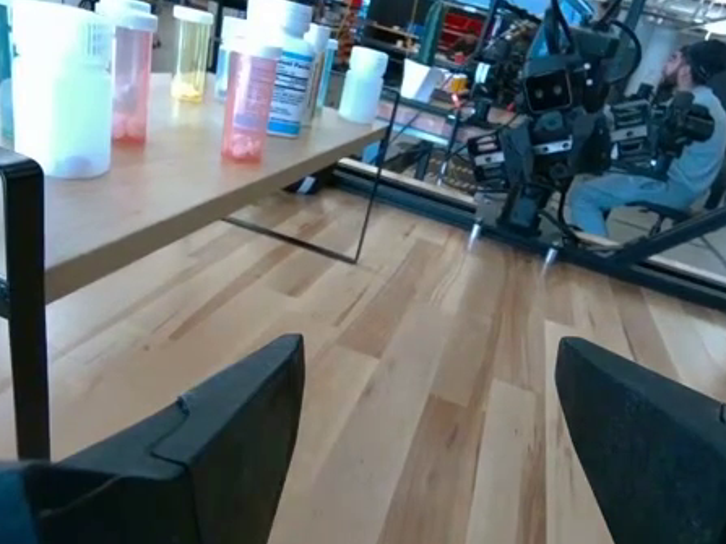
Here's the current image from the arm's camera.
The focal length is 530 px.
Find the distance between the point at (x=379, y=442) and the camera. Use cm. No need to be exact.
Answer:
33 centimetres
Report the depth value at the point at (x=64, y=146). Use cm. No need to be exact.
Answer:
20 centimetres
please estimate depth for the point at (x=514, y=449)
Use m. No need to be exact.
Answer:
0.34 metres
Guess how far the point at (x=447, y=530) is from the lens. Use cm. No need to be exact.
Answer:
28 centimetres
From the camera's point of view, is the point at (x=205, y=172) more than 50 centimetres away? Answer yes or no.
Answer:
no
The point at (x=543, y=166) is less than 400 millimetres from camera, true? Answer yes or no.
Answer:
no
